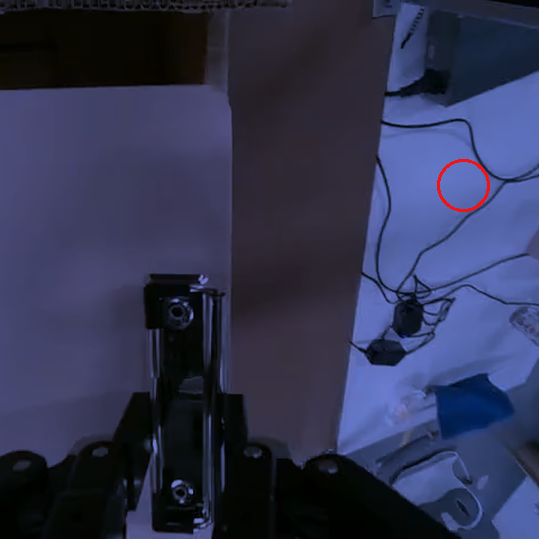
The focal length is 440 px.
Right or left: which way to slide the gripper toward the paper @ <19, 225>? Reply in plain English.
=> The side of the gripper that the paper @ <19, 225> is on is the left.
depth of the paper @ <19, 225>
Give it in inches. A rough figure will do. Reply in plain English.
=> The paper @ <19, 225> is at a depth of 6 in.
